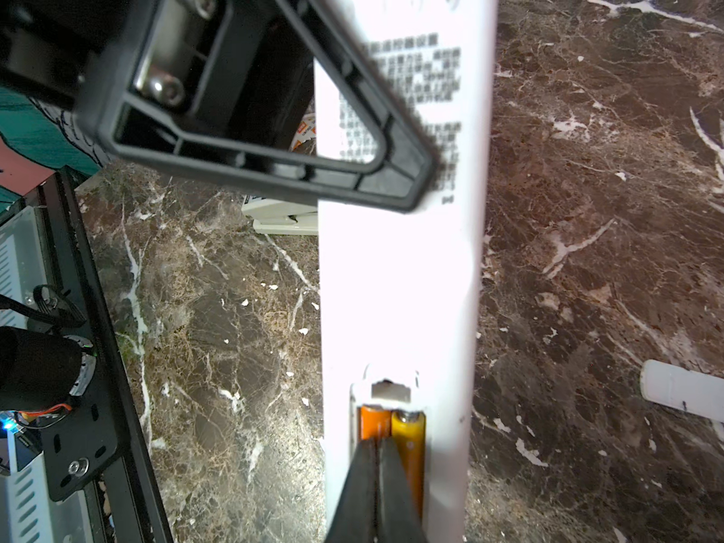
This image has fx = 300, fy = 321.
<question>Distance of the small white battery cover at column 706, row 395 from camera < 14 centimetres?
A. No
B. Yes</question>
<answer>A. No</answer>
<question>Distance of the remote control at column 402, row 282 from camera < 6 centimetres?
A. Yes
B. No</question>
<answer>B. No</answer>
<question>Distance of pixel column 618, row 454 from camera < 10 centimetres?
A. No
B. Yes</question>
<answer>A. No</answer>
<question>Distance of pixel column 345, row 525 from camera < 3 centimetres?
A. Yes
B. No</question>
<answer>B. No</answer>
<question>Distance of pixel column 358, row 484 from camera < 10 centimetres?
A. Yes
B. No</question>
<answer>A. Yes</answer>
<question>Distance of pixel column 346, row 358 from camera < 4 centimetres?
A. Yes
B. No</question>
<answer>B. No</answer>
